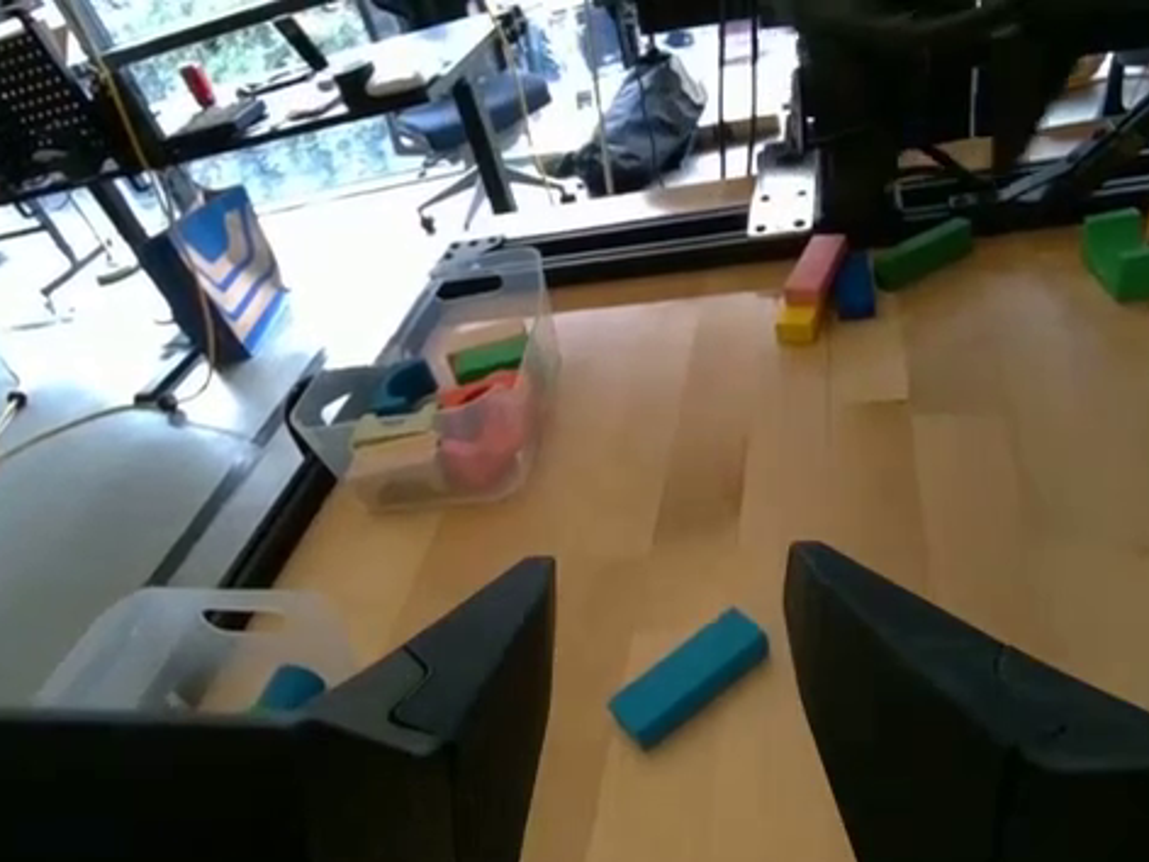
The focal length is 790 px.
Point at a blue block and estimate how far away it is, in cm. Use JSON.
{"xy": [685, 675], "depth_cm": 35.3}
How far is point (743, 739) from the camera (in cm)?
33.9
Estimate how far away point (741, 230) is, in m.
0.68
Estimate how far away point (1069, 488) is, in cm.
39.1
